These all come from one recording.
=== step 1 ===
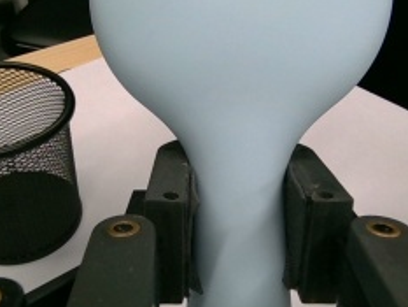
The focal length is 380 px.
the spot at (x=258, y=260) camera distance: 8 cm.
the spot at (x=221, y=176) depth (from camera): 9 cm.
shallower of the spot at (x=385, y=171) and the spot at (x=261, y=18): The spot at (x=261, y=18).
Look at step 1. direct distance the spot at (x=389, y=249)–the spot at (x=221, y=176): 4 cm.
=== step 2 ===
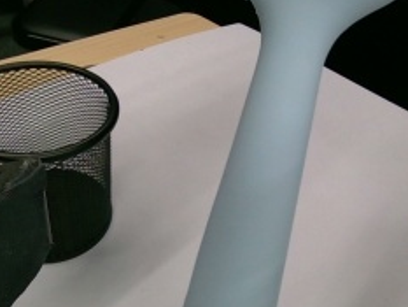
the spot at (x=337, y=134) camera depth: 41 cm.
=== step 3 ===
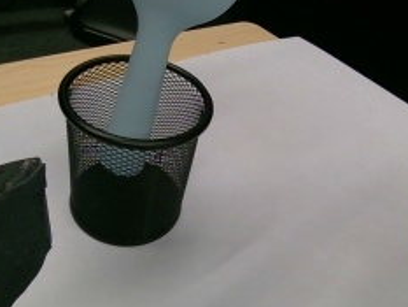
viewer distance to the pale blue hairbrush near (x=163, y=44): 20 cm.
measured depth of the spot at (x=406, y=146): 43 cm.
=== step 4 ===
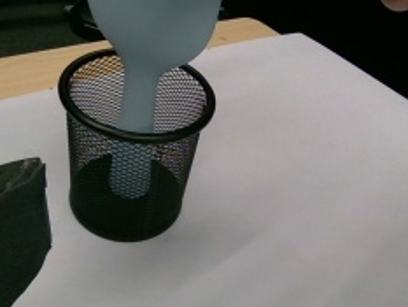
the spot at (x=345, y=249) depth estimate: 30 cm.
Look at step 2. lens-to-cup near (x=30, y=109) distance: 25 cm.
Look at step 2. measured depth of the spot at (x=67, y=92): 25 cm.
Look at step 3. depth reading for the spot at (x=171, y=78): 26 cm.
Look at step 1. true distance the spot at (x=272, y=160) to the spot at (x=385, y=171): 32 cm.
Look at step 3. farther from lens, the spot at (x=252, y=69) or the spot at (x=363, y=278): The spot at (x=252, y=69).
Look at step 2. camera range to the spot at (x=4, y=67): 23 cm.
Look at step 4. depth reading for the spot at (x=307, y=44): 56 cm.
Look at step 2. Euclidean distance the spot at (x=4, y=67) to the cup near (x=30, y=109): 3 cm.
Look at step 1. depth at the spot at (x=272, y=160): 9 cm.
